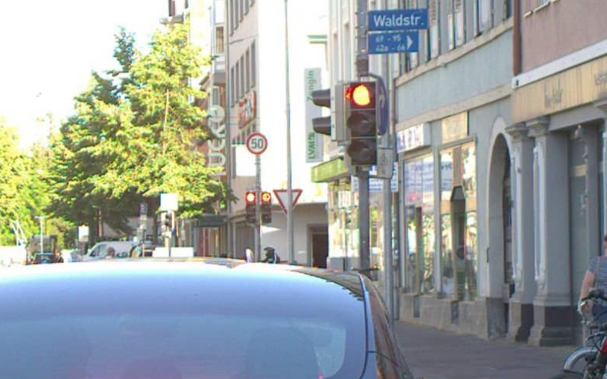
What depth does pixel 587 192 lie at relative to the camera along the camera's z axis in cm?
3755

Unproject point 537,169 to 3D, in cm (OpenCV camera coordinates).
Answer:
(347, -30, 3962)

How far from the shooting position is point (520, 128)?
42.3 metres

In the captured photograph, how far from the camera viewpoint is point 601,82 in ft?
114

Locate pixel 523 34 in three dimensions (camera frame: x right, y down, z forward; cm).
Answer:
(344, -241, 4181)

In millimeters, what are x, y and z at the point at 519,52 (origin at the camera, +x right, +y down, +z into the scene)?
(3429, -2160, 42383)

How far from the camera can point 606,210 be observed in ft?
123

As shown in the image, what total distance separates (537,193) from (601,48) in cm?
473

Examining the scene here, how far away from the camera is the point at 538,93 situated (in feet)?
133

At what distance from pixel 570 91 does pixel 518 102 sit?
5129 millimetres

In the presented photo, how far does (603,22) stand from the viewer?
35.2 metres

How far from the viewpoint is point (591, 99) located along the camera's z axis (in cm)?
3581

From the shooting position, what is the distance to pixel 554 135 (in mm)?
39289

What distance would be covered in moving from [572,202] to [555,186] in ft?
5.70

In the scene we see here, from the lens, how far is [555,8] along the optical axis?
39.3m
